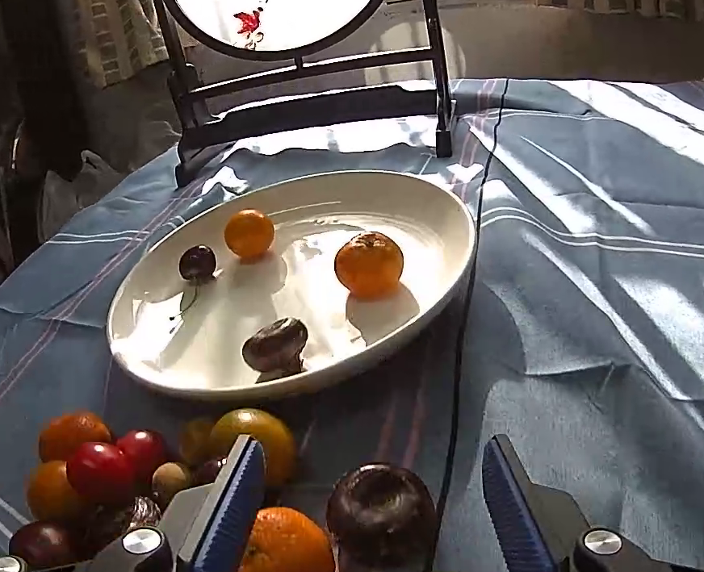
Locate an orange and estimate the distance from the camera (metres). (Use "N/A" if it's out of view.)
Answer:
(284, 566), 0.151 meters
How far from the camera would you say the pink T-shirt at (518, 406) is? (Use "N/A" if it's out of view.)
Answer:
N/A
Locate a dark round fruit and estimate the distance from the camera (metres). (Use "N/A" if it's out of view.)
Answer:
(383, 514), 0.176 meters
